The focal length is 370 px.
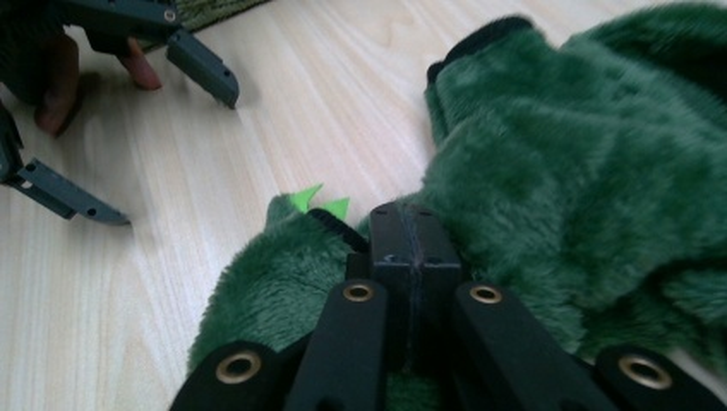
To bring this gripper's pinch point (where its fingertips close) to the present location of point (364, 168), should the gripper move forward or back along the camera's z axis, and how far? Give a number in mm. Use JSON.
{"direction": "forward", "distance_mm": 60}

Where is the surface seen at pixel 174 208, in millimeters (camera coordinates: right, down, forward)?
(-92, 1, 180)

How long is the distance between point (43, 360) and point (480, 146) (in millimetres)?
188

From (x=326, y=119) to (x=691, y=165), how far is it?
14.7 cm

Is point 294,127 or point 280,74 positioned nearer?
point 294,127

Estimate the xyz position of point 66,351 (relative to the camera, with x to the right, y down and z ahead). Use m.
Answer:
(-0.122, 0.060, 0.152)

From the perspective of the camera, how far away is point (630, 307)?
9.0 cm

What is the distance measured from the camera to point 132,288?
0.162 meters

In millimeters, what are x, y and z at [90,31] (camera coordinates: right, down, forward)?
(-137, -87, 185)

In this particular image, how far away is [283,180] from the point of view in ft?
0.581

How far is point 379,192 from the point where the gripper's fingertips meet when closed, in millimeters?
54

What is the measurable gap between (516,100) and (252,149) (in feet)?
0.436

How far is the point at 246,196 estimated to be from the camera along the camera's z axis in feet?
0.580

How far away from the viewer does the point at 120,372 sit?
144 millimetres

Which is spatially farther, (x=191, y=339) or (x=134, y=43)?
(x=134, y=43)

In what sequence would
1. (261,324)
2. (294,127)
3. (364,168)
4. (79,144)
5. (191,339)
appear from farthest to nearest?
(79,144) → (294,127) → (364,168) → (191,339) → (261,324)

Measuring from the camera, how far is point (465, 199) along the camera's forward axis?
0.094 meters

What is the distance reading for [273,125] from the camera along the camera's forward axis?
19.7cm

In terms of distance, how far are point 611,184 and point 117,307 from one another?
18.8 cm

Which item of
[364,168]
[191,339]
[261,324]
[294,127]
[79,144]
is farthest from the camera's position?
[79,144]

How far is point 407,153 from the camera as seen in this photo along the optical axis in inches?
6.82

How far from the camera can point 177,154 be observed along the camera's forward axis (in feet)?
0.650

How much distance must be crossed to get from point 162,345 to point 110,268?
0.164 ft

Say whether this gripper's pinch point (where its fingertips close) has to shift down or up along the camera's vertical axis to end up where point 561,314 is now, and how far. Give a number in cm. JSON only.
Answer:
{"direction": "down", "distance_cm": 1.8}

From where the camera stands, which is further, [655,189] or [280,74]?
[280,74]

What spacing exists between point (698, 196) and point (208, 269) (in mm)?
167

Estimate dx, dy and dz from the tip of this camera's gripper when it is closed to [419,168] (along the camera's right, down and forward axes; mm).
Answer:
(16, -23, 56)
